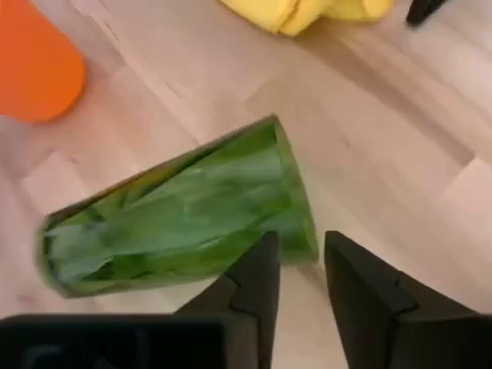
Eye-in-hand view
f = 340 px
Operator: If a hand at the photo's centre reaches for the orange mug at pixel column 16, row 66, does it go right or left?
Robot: Left
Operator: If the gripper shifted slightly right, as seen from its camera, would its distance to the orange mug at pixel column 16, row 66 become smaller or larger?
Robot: Larger
